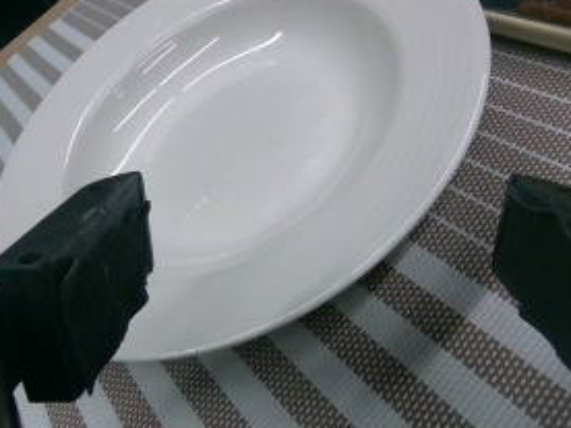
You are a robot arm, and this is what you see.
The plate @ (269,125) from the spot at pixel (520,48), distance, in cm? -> 10.6 cm
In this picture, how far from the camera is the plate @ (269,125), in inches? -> 7.8 in
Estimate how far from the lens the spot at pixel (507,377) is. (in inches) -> 4.7 in
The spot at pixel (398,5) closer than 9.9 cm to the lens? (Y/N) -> N
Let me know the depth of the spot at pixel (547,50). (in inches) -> 6.7 in
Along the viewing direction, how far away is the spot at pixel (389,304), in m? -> 0.142 m
